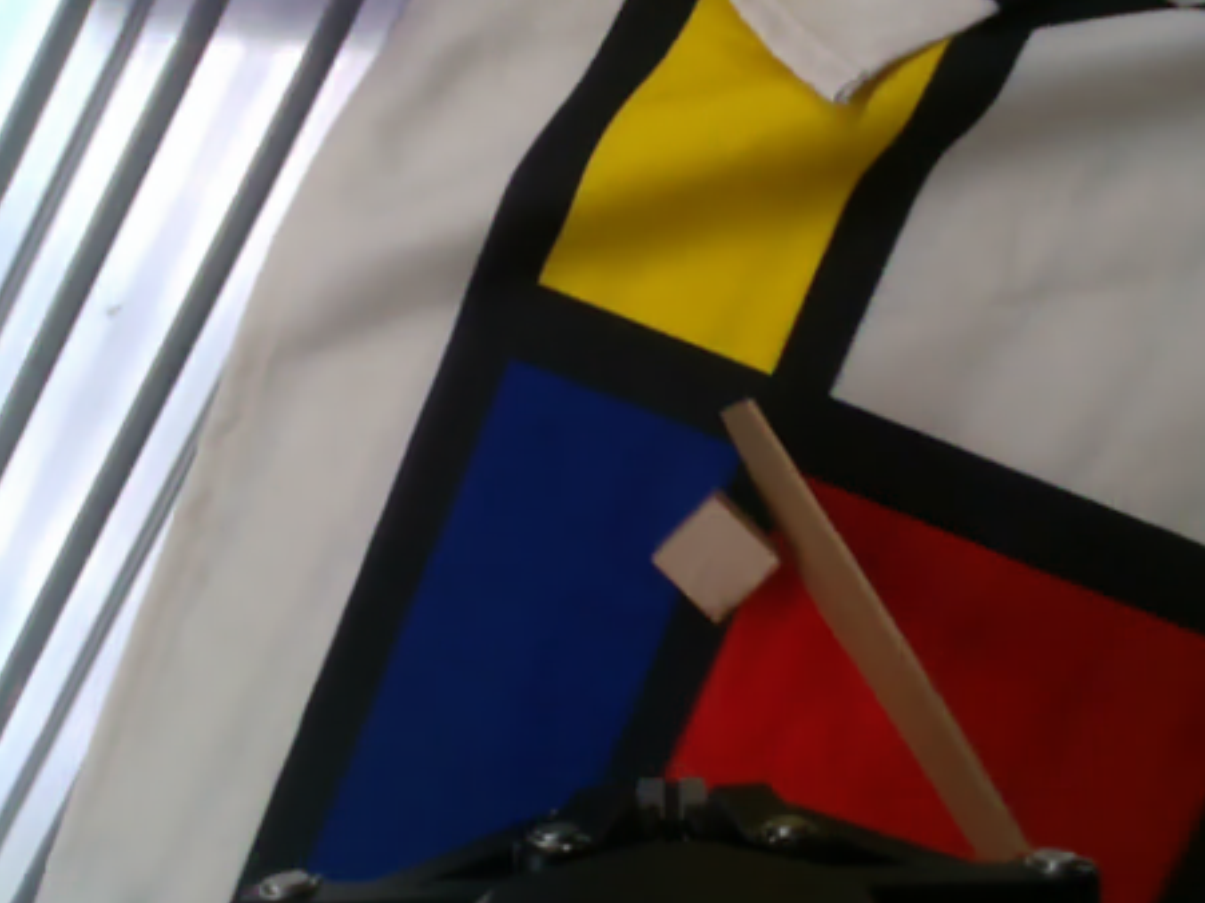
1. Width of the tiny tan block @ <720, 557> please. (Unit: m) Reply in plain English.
The span of the tiny tan block @ <720, 557> from edge to edge is 0.031 m.
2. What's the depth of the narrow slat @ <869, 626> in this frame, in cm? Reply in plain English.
The distance from the camera to the narrow slat @ <869, 626> is 33.5 cm.
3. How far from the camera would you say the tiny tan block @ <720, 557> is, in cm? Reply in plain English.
The tiny tan block @ <720, 557> lies at roughly 37.2 cm from the camera.
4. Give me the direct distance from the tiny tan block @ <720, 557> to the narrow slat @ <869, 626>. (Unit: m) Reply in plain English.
As the crow flies, the tiny tan block @ <720, 557> to the narrow slat @ <869, 626> is 0.058 m.
